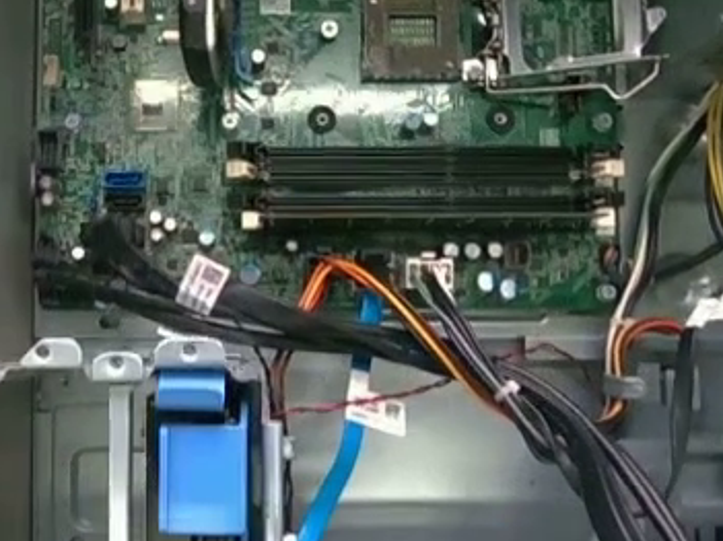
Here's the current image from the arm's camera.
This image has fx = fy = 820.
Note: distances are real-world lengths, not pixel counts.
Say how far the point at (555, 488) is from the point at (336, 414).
10.0 centimeters.
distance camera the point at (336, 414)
35.7 centimeters.
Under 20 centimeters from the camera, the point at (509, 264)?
No.
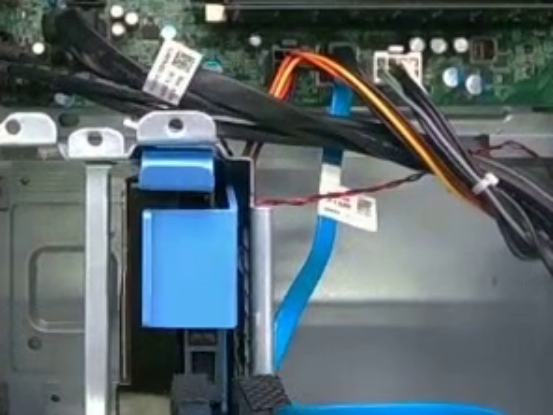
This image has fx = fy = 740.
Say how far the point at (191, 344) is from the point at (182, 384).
1.3 centimeters.
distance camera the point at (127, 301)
17.0 centimeters.
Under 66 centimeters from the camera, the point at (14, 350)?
Yes.
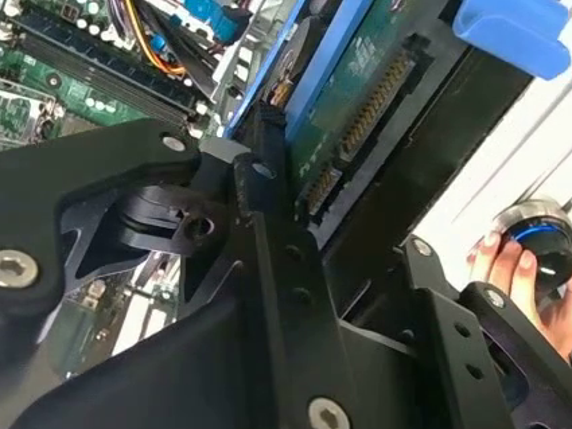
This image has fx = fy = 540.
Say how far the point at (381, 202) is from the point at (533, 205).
40.0 centimeters.
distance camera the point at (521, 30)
8.8 centimeters.
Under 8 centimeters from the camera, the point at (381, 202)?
No.
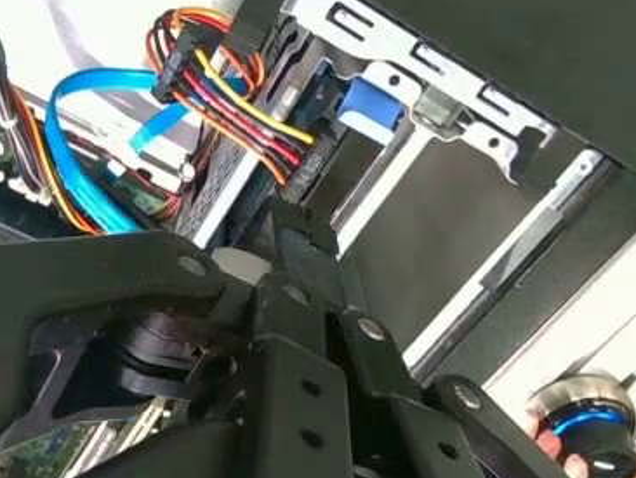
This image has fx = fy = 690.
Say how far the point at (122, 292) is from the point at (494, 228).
18.0 centimeters.
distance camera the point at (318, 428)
8.3 centimeters.
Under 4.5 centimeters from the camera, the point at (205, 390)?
No.
